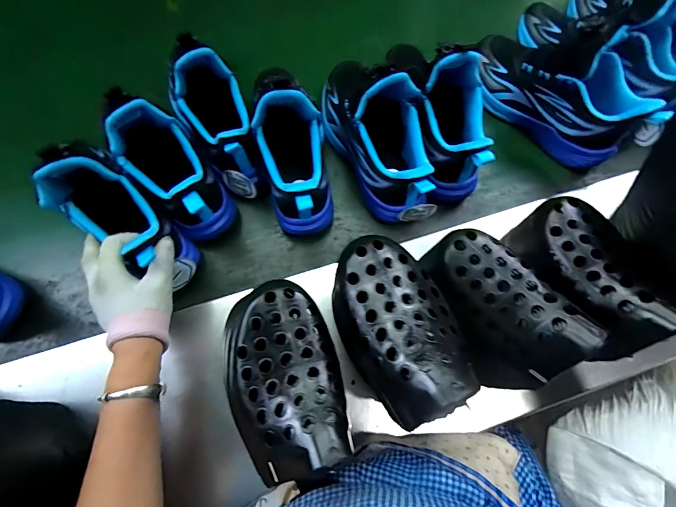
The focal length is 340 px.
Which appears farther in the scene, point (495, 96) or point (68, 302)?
point (495, 96)

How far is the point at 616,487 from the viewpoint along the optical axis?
42.9cm

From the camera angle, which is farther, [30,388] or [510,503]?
[30,388]

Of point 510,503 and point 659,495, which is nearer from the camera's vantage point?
point 510,503

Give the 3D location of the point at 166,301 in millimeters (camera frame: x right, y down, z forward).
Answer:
(-175, 48, 351)

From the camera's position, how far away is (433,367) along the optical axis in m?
0.224

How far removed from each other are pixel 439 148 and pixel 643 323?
26.0 centimetres

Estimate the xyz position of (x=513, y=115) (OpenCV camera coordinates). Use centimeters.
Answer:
(26.3, -20.7, 51.4)

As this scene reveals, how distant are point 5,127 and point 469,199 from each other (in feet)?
2.213

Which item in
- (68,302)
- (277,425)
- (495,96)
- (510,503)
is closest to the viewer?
(277,425)

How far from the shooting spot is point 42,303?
44.2 centimetres

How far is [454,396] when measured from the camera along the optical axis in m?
0.210

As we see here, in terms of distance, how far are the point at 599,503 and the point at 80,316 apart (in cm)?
70.3

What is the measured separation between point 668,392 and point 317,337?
53.2 centimetres

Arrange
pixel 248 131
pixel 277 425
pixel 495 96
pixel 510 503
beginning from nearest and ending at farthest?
pixel 277 425 < pixel 510 503 < pixel 248 131 < pixel 495 96

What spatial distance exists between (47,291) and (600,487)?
75.0cm

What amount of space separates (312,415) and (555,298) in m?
0.229

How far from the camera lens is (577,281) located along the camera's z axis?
1.024 feet

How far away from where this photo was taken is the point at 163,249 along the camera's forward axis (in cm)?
37.2

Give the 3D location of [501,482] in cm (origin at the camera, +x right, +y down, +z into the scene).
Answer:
(15.8, 22.0, 33.1)

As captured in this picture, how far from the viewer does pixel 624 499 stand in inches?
16.64

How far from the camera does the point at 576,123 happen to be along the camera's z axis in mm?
455

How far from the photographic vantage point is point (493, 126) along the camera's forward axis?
0.540m
